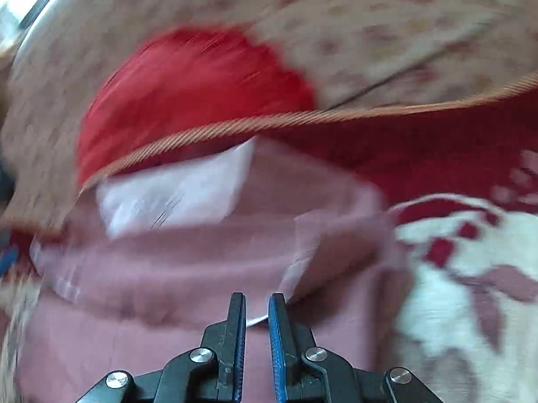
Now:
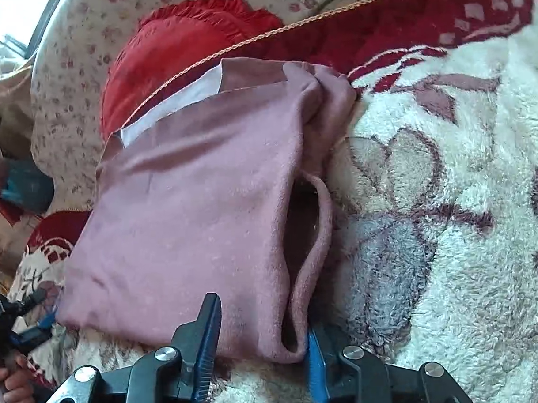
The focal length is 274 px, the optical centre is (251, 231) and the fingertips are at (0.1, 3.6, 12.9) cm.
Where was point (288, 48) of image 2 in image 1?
[329, 148]
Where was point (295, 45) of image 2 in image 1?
[337, 145]
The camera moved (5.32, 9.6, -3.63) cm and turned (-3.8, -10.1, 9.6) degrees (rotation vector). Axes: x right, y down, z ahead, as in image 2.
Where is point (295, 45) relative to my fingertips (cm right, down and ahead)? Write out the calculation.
Same point in image 1: (337, 145)
Lens distortion: large, but it has little effect on this depth
Without the rotation = (337, 145) rotated by (3.8, 10.1, -9.6) degrees = (377, 99)
Disparity in x = 377 - 295 = 82 px
Pixels from centre = 377 - 251 = 126 px
Depth = (focal length * move right - pixels from centre * move ahead) / disparity = (274 * 5.32 - 126 * (-3.63)) / 82 = (1457.68 - (-457.38)) / 82 = 1915.06 / 82 = 23.4 cm
Right of the camera ~ 4.6 cm
Down from the camera ~ -19.4 cm
Offset = (right, down, depth) - fingertips = (4.6, -19.4, 23.4) - (0.1, 3.6, 12.9) = (4.5, -23.0, 10.5) cm
Between the fingers? no
